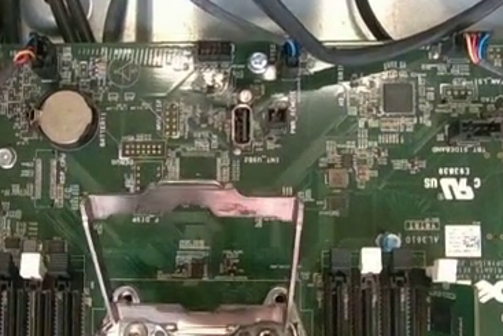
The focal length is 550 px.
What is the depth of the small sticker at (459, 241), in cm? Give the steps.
Physical span: about 1.3 cm
Endpoints: (446, 241), (481, 241)
Span in pixels = 481 - 446 = 35 px
Depth = focal length * physical span / span in pixels = 550 * 1.3 / 35 = 20.4 cm
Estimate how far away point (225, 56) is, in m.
0.201
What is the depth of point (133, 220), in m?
0.201
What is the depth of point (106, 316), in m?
0.196
